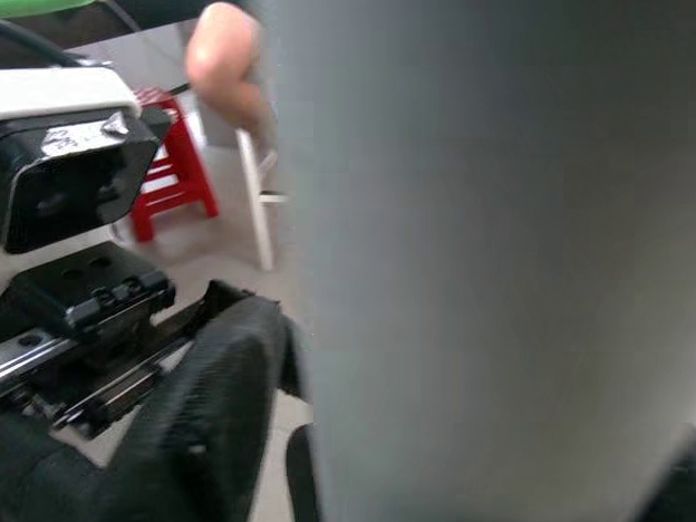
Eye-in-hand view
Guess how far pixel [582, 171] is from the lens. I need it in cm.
4.5 cm or so.

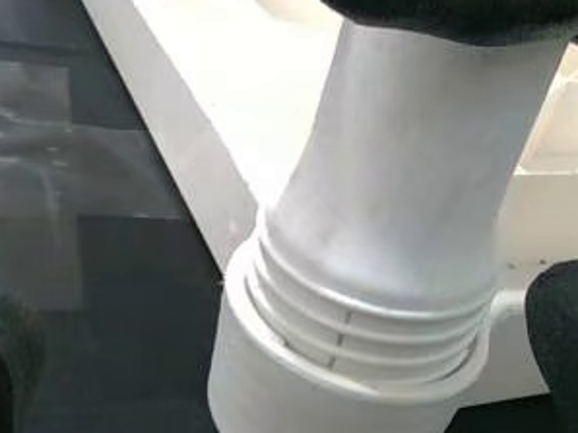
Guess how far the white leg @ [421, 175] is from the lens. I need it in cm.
12.3 cm or so.

